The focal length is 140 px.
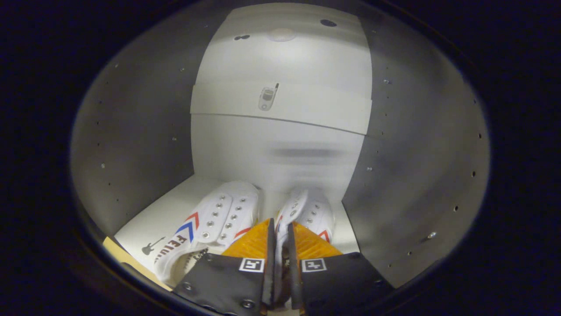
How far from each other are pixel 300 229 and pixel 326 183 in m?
0.159

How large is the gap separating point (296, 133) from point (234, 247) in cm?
20.2

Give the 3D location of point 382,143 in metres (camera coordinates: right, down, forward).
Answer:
(0.133, -0.032, 0.161)

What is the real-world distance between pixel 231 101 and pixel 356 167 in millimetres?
260

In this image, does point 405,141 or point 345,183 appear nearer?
point 405,141

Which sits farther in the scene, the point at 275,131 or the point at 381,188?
the point at 275,131

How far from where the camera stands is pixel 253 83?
0.669 feet

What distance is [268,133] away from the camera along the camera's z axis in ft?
0.773

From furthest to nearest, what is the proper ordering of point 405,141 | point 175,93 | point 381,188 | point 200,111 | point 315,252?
point 200,111 > point 175,93 > point 381,188 > point 405,141 > point 315,252

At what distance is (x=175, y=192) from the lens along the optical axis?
0.713 ft

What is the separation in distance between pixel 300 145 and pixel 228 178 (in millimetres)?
168

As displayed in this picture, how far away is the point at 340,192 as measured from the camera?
265 millimetres

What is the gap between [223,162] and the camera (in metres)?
0.270

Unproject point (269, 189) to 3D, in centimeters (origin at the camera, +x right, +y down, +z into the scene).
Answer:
(-3.1, 6.0, 28.1)

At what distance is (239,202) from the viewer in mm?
185

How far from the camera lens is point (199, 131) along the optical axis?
0.249 meters

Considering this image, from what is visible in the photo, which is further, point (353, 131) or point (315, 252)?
point (353, 131)

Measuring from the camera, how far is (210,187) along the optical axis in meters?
0.259

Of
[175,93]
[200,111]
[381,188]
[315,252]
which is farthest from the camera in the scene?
[200,111]

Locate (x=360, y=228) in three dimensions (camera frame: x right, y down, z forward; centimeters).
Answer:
(10.9, 10.5, 16.5)

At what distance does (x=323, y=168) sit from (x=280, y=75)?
7.88 inches

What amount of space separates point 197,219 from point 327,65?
0.321 metres

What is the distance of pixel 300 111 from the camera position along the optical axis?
0.706ft
